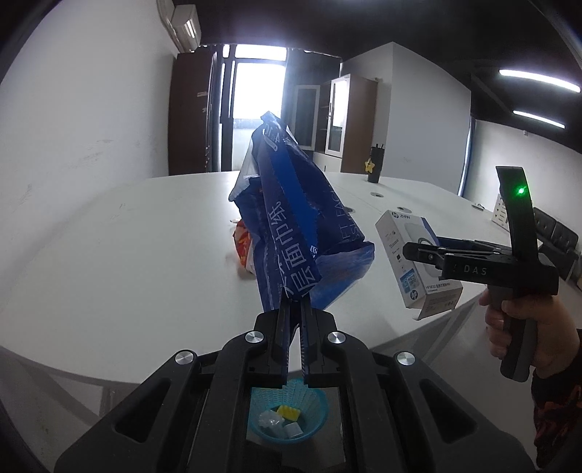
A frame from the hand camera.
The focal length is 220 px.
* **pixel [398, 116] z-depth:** 210 cm.
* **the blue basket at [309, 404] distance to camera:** 65 cm.
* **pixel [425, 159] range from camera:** 242 cm.
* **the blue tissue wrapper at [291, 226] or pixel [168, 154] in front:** The blue tissue wrapper at [291, 226].
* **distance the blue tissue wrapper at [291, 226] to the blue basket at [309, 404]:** 81 cm.
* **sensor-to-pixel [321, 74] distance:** 277 cm.
